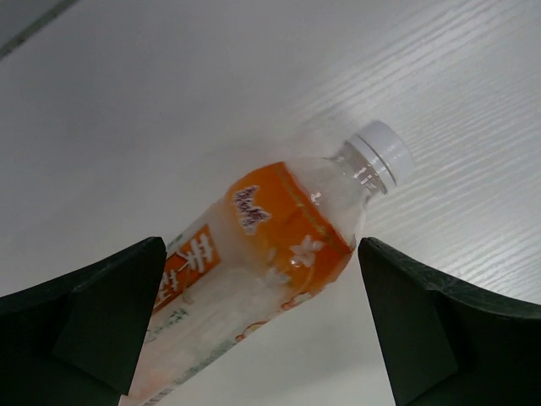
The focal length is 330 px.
Depth of the point at (323, 304) from the viewer?
Approximately 18.8 cm.
How far is the lone orange bottle at (270, 262) from me, looking through this camera?
Approximately 12.1 cm.
Figure out whether the point at (80, 288) or the point at (279, 199) is nearer the camera.
The point at (80, 288).
Depth reading at the point at (46, 109)?
Approximately 19.0 cm.
